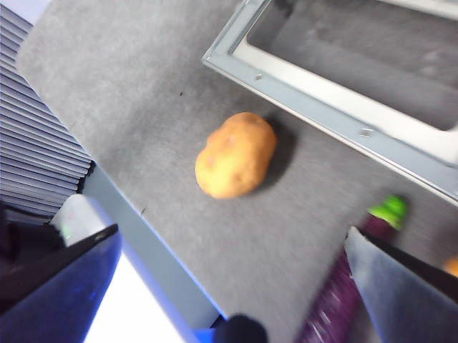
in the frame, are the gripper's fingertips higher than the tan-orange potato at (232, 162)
no
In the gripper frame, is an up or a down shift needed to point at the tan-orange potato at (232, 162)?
down
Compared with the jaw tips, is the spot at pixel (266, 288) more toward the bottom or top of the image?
bottom
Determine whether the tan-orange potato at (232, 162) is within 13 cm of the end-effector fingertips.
no
